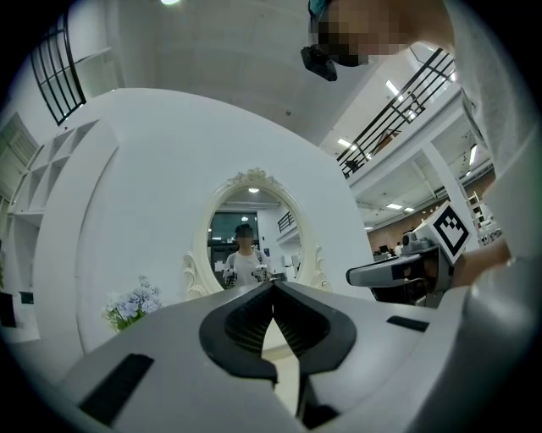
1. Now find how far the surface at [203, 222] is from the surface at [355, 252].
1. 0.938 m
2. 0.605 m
1.
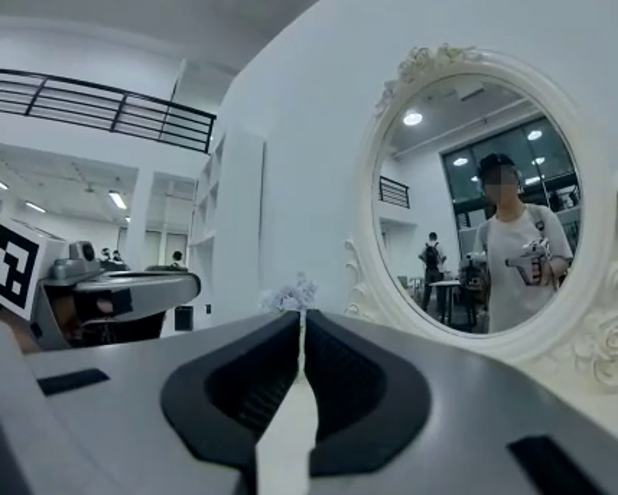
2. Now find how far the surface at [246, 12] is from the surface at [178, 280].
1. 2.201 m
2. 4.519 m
2.
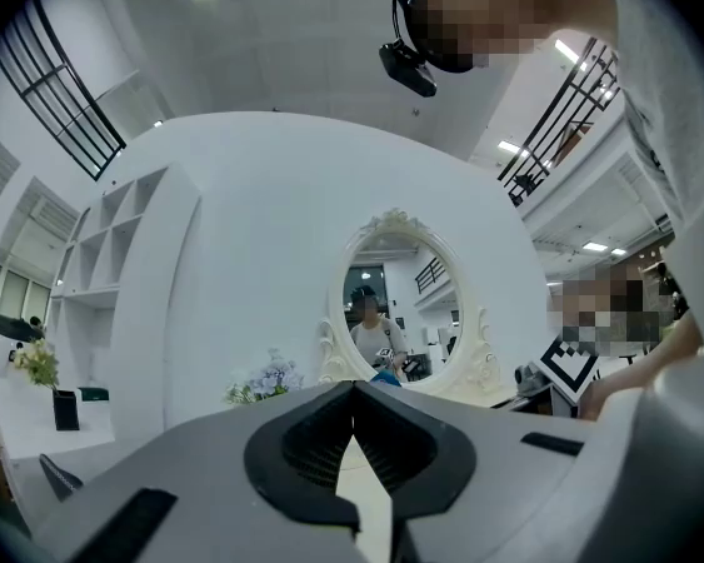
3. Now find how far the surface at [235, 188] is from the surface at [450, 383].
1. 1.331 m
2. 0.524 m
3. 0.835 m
1.
